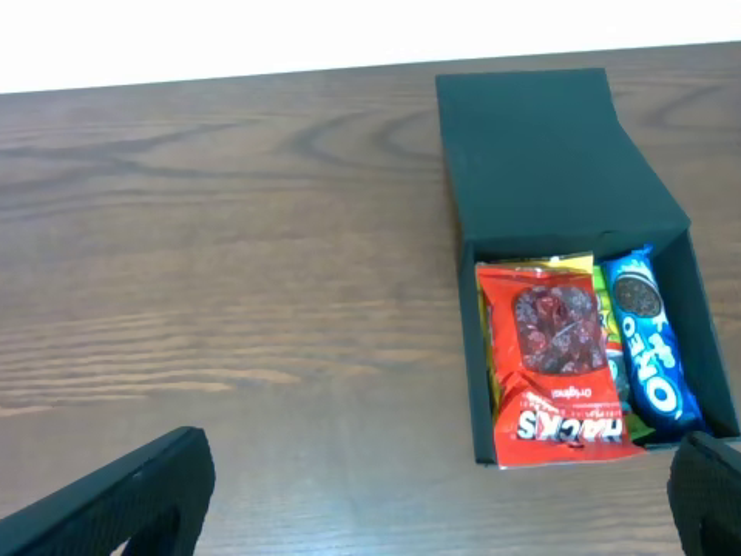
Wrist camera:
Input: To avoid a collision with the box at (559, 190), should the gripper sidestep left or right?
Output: left
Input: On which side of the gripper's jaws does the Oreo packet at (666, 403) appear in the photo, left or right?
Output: right
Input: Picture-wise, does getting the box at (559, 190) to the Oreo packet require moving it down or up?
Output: down
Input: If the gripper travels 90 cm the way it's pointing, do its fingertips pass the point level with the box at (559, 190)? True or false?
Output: true
